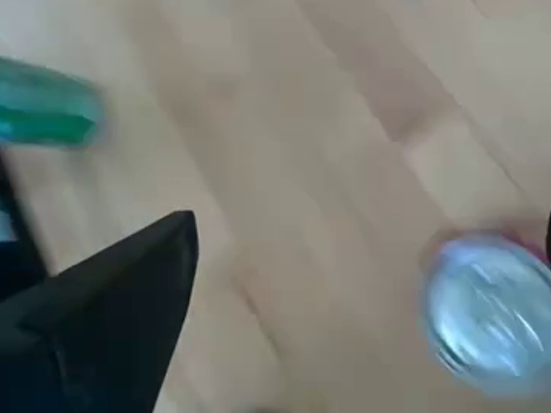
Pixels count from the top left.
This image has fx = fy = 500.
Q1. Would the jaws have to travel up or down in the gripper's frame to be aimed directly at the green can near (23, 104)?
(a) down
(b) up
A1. (a)

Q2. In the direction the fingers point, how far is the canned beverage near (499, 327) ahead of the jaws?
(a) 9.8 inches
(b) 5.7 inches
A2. (b)

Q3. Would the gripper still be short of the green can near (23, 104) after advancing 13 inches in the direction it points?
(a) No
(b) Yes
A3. (a)

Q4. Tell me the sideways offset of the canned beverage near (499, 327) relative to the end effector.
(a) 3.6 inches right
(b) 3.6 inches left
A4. (a)

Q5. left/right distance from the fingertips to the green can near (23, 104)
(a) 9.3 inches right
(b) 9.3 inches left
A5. (b)

